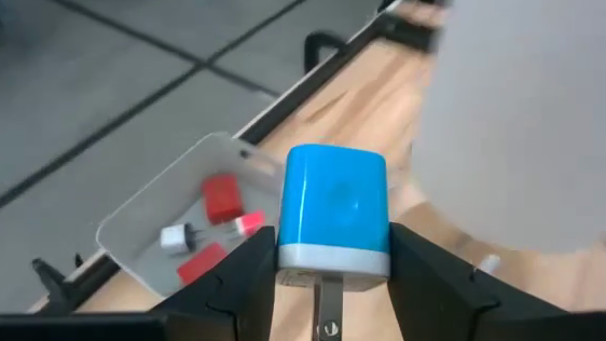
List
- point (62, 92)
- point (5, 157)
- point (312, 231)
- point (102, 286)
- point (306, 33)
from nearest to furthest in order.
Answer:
point (312, 231)
point (102, 286)
point (5, 157)
point (62, 92)
point (306, 33)

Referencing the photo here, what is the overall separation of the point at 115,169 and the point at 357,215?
1.882 m

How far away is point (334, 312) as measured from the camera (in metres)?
0.093

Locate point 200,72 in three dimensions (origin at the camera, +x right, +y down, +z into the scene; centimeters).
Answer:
(-66.5, -62.9, 226.5)

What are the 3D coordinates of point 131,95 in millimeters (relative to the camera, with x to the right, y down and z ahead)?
(-1056, -459, 2142)

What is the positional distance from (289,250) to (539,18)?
14.5 cm

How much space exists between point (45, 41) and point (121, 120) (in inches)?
50.59

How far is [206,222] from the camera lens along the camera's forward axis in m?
0.468

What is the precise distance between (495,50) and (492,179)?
80 mm

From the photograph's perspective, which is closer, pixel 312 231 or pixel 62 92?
pixel 312 231

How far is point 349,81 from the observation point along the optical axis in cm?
66.9

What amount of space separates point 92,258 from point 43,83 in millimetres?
2416

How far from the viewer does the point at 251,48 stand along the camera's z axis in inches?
96.15

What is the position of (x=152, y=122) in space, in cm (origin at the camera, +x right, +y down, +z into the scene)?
(-84.4, -26.9, 195.9)

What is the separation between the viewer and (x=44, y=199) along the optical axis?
5.292 feet

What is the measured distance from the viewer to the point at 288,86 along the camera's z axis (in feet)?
6.981

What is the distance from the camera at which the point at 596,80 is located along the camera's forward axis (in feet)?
0.492

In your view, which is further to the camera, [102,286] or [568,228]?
[102,286]

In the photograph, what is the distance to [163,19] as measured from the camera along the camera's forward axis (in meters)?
2.762

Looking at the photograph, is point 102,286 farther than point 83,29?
No

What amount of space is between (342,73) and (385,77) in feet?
0.272

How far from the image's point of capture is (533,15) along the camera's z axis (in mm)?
148

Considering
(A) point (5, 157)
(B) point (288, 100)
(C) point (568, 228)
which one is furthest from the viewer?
(A) point (5, 157)
